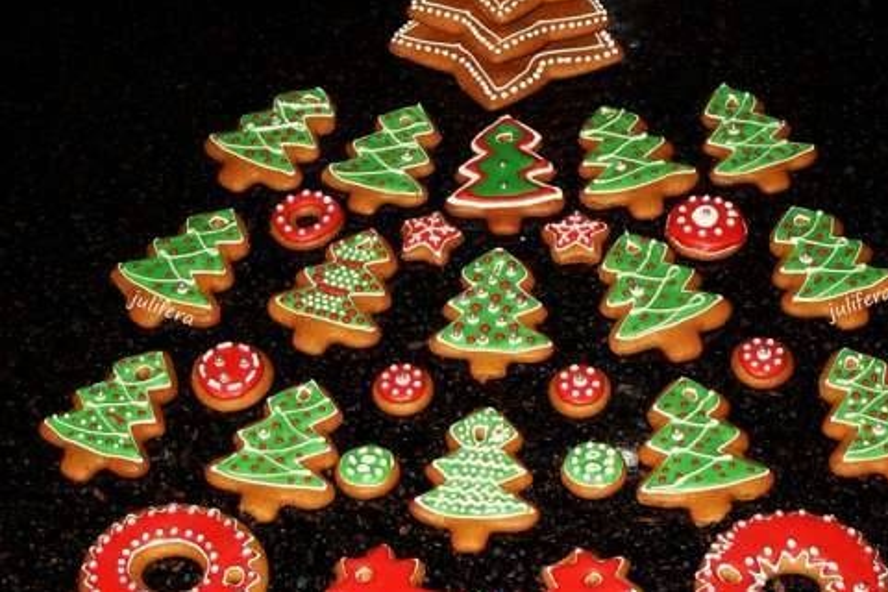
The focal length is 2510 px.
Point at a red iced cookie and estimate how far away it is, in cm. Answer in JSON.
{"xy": [705, 228], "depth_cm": 148.0}
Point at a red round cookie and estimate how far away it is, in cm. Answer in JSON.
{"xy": [232, 376], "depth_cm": 140.5}
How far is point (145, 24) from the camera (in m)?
1.645
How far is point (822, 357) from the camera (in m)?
1.424
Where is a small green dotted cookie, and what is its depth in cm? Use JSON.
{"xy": [367, 472], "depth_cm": 136.5}
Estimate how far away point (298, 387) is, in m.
1.405
